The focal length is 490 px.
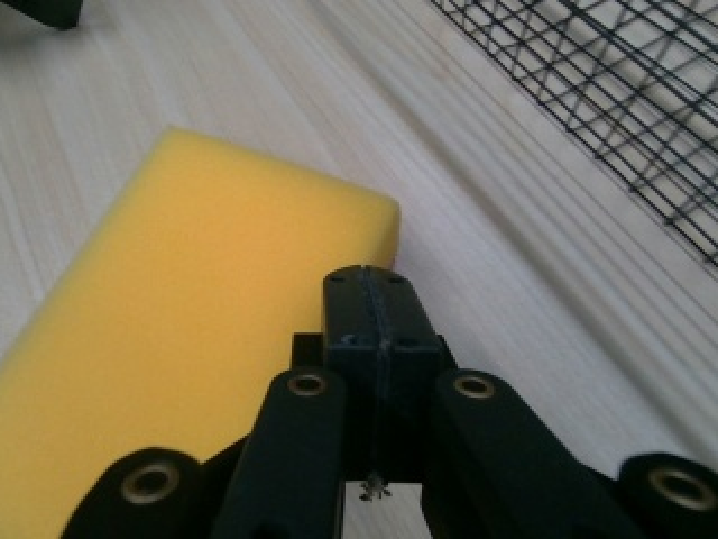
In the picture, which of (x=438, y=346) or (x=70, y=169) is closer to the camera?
(x=438, y=346)

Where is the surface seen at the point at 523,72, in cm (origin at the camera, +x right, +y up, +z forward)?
(5.6, 6.7, 17.1)

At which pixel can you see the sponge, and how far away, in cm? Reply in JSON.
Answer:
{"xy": [164, 337], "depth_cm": 11.0}

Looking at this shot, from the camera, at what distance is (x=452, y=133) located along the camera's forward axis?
16.2cm

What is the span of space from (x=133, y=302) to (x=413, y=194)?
0.293 ft

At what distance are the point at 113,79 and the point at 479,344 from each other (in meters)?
0.169

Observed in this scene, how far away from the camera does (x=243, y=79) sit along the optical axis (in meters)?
0.179

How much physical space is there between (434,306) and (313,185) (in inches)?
1.89

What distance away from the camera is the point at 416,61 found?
0.176 m

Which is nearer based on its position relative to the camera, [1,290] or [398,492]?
[398,492]

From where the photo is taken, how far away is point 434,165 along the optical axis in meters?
0.158

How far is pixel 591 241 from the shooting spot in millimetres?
144

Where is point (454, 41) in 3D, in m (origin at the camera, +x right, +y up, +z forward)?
(0.034, 0.082, 0.179)

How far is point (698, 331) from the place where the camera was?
13.2cm

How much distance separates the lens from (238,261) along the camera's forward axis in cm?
11.1

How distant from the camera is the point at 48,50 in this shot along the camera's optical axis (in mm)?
195

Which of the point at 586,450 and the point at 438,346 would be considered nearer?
the point at 438,346

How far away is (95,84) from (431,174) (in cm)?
13.8
